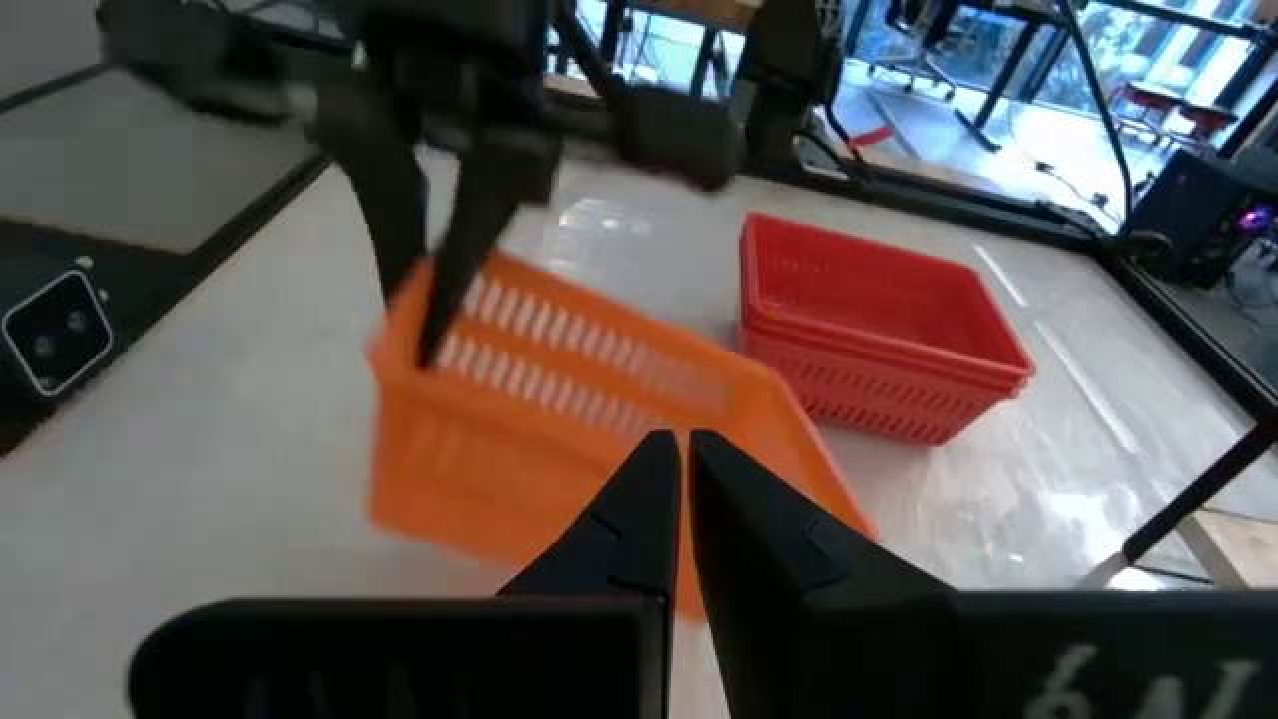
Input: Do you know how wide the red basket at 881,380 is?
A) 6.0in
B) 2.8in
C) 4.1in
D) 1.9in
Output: A
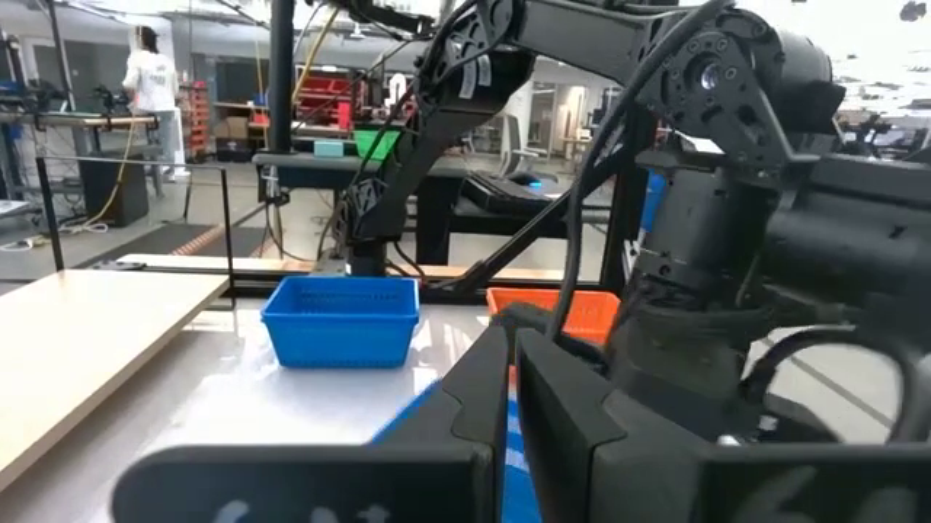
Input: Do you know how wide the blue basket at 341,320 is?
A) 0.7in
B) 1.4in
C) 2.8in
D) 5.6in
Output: D
